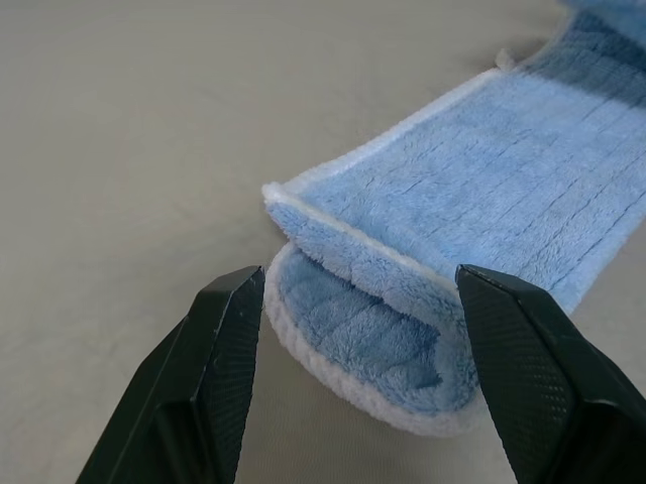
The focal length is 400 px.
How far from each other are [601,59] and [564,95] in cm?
5.0

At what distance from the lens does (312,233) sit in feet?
0.458

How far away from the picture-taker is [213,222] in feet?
0.550

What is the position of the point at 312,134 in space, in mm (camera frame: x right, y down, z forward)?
(-6, -57, 207)

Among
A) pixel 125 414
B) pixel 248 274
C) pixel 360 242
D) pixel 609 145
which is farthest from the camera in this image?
pixel 609 145

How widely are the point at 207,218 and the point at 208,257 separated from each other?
2.1 cm

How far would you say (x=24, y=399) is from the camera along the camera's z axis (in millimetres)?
126

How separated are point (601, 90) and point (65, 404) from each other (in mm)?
285

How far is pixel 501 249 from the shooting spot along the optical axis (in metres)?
0.141

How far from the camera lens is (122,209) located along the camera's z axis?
17.4 centimetres

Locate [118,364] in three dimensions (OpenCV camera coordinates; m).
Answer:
(-0.070, 0.041, 0.135)

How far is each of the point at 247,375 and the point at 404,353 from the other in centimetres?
5.0

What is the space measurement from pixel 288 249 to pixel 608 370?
0.104m

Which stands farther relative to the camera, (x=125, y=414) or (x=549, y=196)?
(x=549, y=196)

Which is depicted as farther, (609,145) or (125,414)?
(609,145)

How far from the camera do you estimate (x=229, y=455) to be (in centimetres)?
7.0

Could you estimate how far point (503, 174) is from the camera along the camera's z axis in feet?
0.552

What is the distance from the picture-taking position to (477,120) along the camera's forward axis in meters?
0.196

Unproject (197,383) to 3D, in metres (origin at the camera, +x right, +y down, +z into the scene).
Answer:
(-0.019, 0.021, 0.061)

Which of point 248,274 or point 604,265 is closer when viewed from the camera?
point 248,274

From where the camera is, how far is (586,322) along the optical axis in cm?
12.8

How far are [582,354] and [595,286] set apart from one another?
0.295 ft

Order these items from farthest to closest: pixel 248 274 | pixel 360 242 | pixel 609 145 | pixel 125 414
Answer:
1. pixel 609 145
2. pixel 360 242
3. pixel 248 274
4. pixel 125 414
